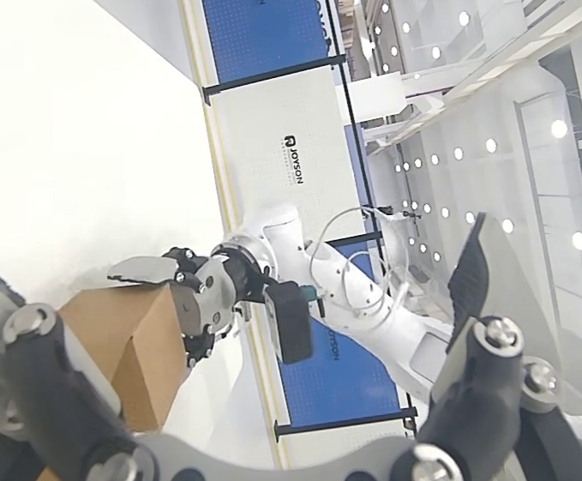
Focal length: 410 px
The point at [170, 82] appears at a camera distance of 0.7 m.
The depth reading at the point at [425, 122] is 7.0 m.
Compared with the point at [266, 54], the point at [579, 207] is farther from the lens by 1.9 m.
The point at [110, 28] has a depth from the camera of 0.5 m.
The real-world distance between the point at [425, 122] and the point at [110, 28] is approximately 7.2 m.
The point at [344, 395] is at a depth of 3.4 m.
